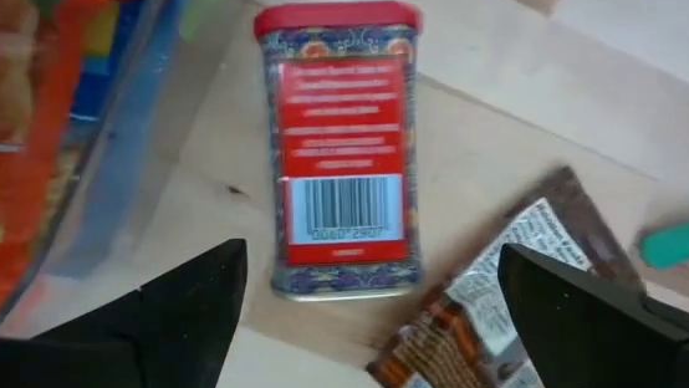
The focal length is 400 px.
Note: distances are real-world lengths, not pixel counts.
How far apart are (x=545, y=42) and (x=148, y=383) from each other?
0.188 m

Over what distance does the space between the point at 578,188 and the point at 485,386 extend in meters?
0.096

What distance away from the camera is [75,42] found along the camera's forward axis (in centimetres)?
10.2

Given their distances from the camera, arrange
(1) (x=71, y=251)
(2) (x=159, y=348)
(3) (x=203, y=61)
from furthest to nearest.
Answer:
1. (3) (x=203, y=61)
2. (1) (x=71, y=251)
3. (2) (x=159, y=348)

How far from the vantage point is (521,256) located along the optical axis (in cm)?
9.5

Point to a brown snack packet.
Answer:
(500, 314)

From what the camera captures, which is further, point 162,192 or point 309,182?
point 162,192

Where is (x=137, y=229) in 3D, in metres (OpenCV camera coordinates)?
(-0.089, 0.015, 0.173)

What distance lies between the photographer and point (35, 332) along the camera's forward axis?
176mm

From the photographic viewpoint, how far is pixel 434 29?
170 millimetres

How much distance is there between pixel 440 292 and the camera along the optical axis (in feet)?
0.576

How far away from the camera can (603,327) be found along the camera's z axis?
0.233ft

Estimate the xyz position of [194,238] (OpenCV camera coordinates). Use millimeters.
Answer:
(-65, 19, 175)

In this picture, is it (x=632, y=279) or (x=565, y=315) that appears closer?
(x=565, y=315)

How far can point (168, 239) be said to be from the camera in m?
0.174

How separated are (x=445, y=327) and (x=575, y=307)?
93 millimetres

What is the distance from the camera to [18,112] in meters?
0.096

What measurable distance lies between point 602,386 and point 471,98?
12.8 centimetres

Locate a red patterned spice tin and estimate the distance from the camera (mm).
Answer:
[341,151], 108 mm
